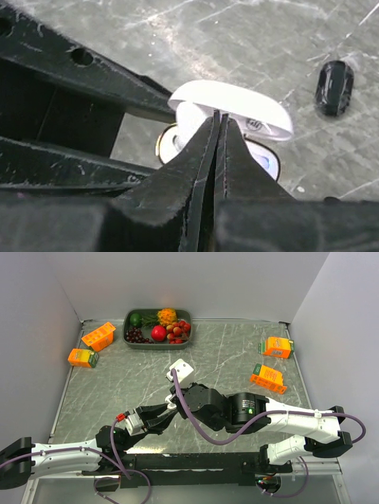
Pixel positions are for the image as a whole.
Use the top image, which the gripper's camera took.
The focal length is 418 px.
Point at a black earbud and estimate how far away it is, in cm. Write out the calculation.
Pixel: (333, 88)
Opposite edges: (329, 115), (340, 61)
Span in the image = √((340 - 329)² + (115 - 61)²) = 55 px
True span ≈ 6.5 cm
Distance = focal length · true span / span in the image = 418 · 6.5 / 55 = 49.4 cm
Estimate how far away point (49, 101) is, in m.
0.196
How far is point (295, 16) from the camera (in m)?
0.520
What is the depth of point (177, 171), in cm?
9.6
